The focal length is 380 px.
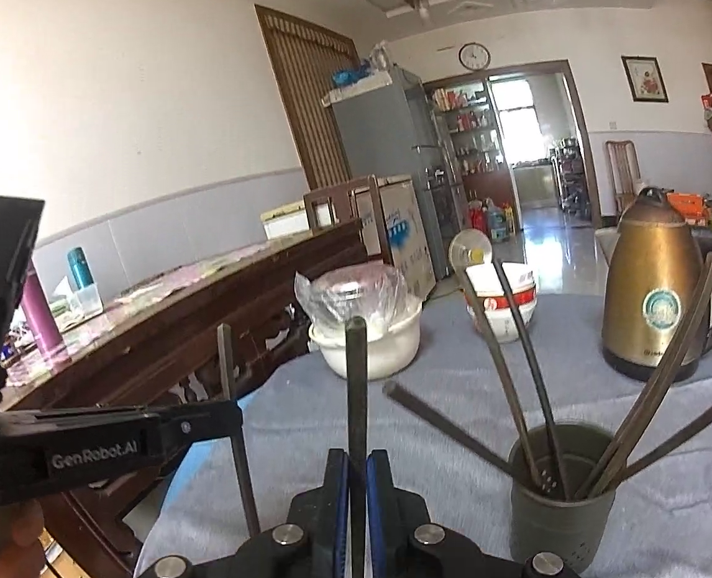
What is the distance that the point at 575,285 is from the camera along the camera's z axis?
2395mm

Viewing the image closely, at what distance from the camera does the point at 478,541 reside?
0.253m

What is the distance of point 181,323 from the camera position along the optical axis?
559mm

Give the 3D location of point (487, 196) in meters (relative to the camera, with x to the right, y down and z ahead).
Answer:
(1.556, -1.155, 4.330)

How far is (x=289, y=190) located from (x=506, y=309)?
2163mm

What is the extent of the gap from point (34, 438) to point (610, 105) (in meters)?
4.967

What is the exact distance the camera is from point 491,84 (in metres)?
3.987

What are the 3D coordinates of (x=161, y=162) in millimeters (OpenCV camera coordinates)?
(-930, -659, 1634)

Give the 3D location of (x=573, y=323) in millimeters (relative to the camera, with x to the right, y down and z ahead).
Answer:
(373, 45, 580)

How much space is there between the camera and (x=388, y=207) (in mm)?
2242

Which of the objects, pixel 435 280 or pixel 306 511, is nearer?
pixel 306 511

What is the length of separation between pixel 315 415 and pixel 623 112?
4767 millimetres

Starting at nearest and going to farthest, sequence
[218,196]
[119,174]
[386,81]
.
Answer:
[119,174] → [218,196] → [386,81]

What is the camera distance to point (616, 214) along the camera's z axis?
3.702m

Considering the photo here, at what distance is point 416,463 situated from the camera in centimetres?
37.1

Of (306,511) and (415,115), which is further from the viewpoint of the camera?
(415,115)

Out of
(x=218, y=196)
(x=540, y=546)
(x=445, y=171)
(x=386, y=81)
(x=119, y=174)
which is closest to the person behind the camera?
(x=540, y=546)

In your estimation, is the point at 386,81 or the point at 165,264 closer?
the point at 165,264

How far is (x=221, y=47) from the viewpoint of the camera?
6.602ft

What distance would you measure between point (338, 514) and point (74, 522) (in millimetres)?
521

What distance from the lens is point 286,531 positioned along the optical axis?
7.0 cm

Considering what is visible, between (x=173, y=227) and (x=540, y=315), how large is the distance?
162.1cm

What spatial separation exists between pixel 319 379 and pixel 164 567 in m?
0.574
